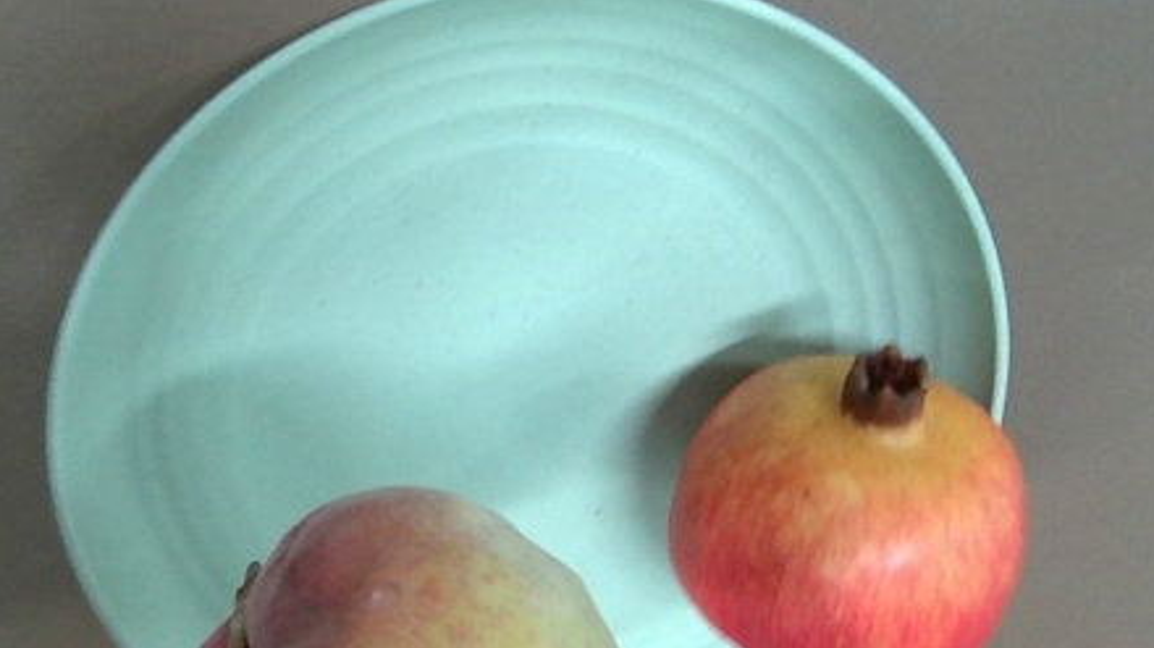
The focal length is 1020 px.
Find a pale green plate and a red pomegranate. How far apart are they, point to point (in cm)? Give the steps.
Pale green plate: at (481, 240), depth ≈ 23.5 cm
Red pomegranate: at (851, 531), depth ≈ 20.2 cm
Offset in the image plane ≈ 9.7 cm
Depth offset = 23.5 - 20.2 = 3.3 cm
Total distance = √(offset in the image plane² + depth offset²) = √(9.7² + 3.3²) = 10.2 cm
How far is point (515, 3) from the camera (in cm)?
19.8
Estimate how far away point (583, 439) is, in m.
0.26
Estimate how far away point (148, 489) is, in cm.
24.6
